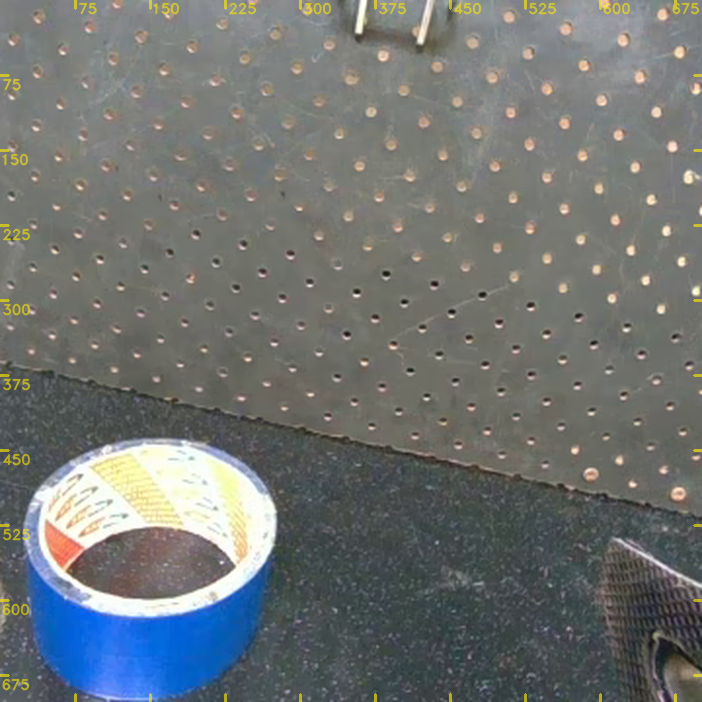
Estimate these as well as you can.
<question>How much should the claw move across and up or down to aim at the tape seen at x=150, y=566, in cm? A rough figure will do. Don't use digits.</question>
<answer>Left seven centimetres, then down fourteen centimetres</answer>
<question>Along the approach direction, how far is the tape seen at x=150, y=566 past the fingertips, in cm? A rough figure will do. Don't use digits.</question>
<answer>Thirteen centimetres</answer>
